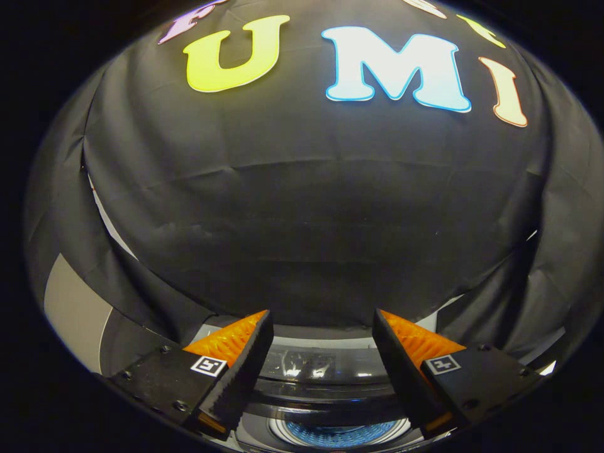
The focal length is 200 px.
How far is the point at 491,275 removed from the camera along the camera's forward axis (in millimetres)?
601

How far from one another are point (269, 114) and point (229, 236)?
0.440 meters

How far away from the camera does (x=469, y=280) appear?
65.6cm

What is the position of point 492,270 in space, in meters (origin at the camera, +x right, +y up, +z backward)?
(0.865, -0.232, -0.593)

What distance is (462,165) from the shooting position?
0.394 m

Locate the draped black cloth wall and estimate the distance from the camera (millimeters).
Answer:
(321, 220), 575 millimeters

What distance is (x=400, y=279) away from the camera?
661 millimetres

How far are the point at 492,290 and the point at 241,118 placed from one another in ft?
4.056

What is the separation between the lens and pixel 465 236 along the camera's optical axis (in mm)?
525

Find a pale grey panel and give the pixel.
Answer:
(75, 308)

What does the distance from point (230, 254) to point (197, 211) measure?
202mm

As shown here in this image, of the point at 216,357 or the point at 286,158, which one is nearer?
the point at 216,357

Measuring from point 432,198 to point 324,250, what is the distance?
375 mm

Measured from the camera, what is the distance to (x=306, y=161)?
0.489 metres

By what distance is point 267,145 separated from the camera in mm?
477

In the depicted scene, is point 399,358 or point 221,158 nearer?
point 399,358

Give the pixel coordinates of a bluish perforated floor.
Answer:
[338, 433]

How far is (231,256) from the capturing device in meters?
0.674

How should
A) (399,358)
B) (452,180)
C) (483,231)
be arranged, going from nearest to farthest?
1. (399,358)
2. (452,180)
3. (483,231)

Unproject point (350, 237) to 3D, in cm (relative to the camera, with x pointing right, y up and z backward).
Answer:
(14.4, -3.8, -59.1)

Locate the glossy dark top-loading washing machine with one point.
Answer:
(321, 377)
